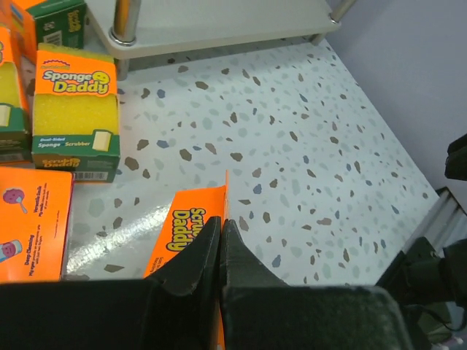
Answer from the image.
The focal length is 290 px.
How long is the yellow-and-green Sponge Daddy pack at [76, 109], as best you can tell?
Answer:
close to 128 mm
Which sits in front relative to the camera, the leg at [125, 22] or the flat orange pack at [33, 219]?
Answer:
The flat orange pack sits closer.
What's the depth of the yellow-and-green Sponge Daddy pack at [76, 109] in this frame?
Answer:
Maybe 267 mm.
